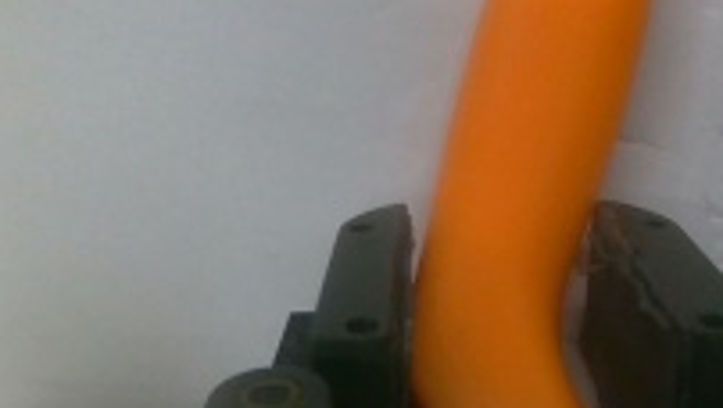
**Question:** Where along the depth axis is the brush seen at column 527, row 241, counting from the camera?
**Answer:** 8.8 cm

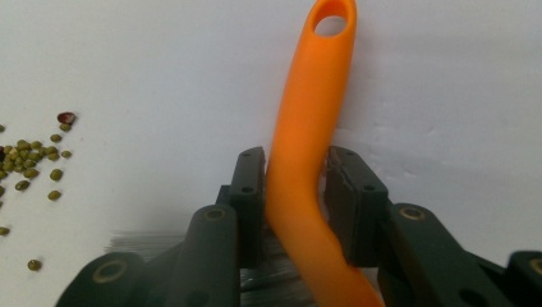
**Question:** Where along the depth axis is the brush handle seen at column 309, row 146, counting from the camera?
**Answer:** 9.1 cm

